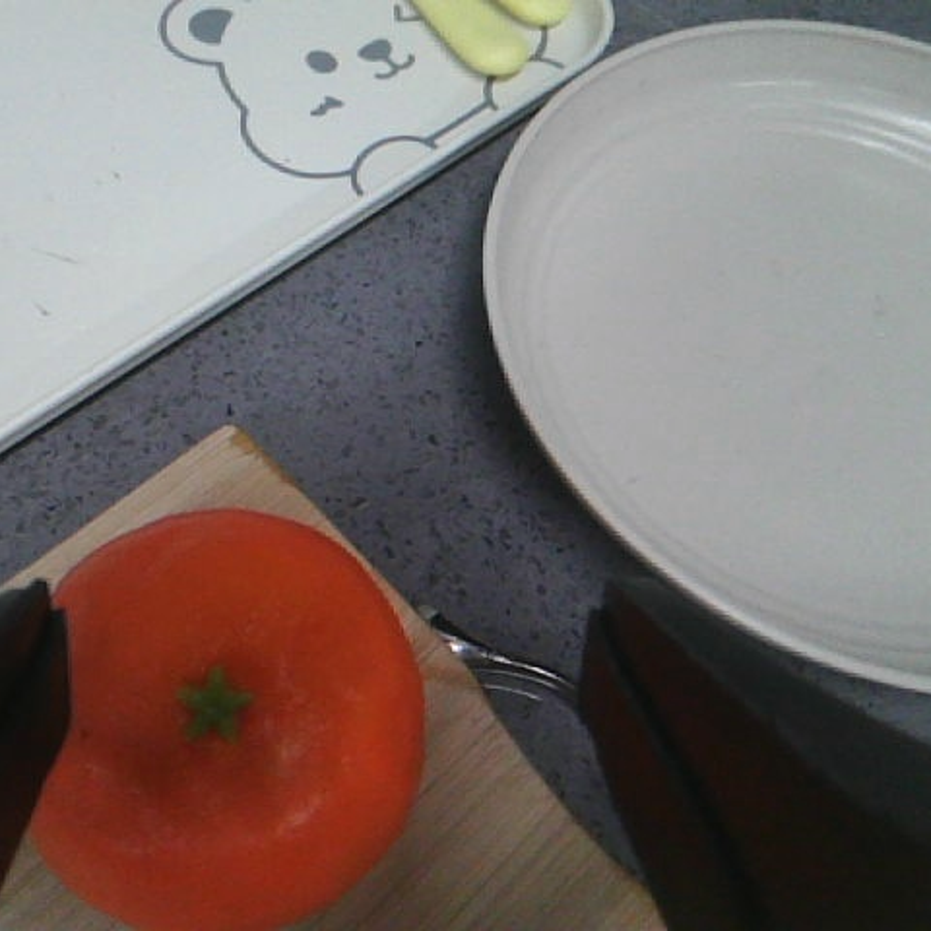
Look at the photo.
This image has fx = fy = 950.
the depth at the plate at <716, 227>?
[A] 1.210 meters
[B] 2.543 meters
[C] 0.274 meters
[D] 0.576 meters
C
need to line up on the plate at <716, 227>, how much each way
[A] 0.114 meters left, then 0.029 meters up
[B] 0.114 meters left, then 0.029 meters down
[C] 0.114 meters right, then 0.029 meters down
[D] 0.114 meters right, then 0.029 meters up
D
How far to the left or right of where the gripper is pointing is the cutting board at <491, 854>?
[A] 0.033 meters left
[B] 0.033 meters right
B
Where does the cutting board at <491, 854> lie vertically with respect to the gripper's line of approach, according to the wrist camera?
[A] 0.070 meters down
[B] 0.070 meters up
A
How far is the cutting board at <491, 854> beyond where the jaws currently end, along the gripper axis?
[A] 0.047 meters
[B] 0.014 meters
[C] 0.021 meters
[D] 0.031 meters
A
